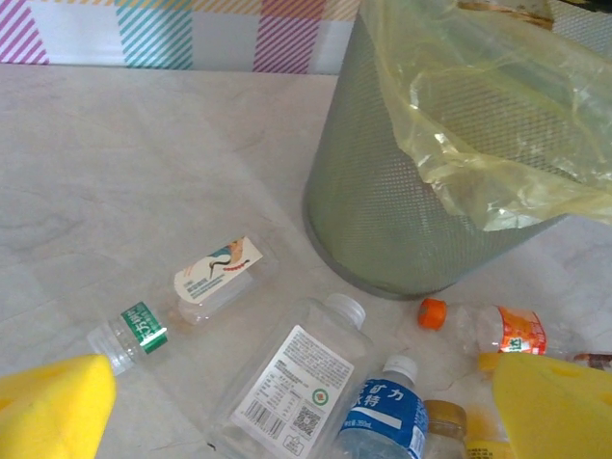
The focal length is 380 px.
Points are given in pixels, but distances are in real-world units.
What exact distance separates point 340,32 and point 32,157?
0.43 meters

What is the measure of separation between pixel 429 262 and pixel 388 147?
120mm

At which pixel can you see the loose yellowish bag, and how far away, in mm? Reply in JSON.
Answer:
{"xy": [498, 143], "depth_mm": 199}

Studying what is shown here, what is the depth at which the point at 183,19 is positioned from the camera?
1.547ft

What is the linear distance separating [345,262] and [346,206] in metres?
0.07

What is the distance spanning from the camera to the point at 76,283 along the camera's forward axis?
34.0cm

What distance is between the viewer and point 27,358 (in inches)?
11.84

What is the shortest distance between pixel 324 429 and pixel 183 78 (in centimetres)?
45.9

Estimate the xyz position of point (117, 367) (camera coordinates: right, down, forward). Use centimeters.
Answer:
(-14.4, 10.5, 28.3)

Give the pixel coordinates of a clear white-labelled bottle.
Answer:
(291, 385)

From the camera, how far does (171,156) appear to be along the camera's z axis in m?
0.44

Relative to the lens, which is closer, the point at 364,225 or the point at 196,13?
the point at 364,225

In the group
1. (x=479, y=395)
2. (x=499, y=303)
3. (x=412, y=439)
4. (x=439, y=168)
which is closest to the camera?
(x=439, y=168)

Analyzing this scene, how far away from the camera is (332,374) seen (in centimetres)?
30.4

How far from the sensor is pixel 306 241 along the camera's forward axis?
0.42 metres

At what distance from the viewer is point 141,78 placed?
19.31 inches

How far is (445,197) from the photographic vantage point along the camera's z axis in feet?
0.80

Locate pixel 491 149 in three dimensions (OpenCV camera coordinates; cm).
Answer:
(9.9, -4.3, 20.4)

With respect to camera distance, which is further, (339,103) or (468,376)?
(468,376)
